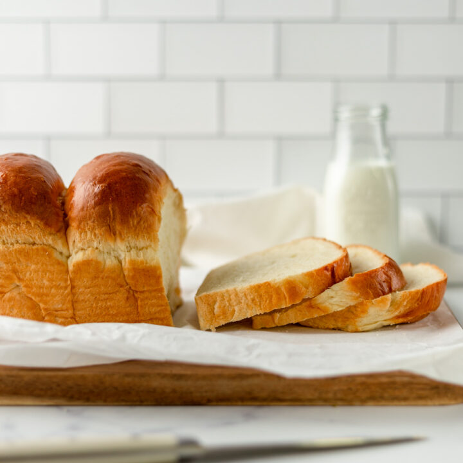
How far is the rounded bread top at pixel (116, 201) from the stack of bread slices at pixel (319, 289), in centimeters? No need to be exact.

16

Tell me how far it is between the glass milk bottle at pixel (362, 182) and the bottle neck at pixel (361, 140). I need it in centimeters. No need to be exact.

4

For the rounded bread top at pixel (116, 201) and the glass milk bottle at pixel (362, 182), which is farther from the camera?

glass milk bottle

